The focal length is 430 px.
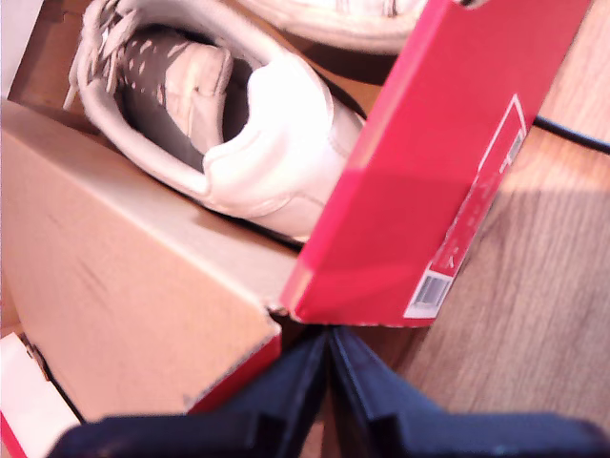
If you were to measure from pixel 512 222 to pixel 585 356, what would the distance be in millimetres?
57

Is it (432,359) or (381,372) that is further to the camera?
(432,359)

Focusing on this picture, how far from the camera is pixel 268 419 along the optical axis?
0.204 feet

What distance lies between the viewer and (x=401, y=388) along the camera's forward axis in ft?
0.286

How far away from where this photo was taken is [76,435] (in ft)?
0.184

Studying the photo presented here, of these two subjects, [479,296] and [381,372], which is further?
[479,296]

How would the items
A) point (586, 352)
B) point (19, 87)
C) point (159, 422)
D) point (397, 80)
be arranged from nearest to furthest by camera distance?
1. point (159, 422)
2. point (397, 80)
3. point (586, 352)
4. point (19, 87)

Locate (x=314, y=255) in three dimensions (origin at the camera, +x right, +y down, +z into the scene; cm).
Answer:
(0.0, 0.4, 9.7)

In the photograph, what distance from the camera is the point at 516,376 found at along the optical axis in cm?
17.2

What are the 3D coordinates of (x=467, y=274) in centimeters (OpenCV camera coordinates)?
(6.5, 1.6, 18.5)

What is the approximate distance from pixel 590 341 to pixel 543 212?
0.052 metres

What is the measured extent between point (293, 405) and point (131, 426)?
0.107 ft

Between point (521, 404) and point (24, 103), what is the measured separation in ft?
1.225

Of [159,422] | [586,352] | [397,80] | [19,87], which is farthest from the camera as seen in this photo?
[19,87]

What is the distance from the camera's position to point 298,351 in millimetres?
105

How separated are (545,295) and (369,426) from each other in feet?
0.418

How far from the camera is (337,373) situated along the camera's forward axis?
0.346ft

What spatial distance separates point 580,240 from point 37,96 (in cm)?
36.7

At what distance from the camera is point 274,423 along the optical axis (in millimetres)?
66

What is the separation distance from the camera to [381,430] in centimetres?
6.5

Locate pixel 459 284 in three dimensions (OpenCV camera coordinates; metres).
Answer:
(0.062, 0.020, 0.187)

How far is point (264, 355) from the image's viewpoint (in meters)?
0.103

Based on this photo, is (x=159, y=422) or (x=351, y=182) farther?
(x=351, y=182)
